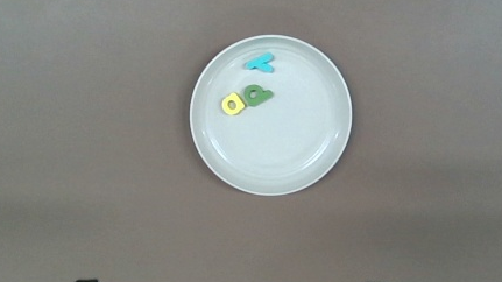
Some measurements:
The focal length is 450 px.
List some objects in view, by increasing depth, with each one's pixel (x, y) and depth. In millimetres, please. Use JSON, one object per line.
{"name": "blue letter", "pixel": [262, 62], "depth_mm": 559}
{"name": "yellow letter", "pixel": [232, 104], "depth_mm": 569}
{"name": "white plate", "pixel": [285, 143], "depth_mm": 580}

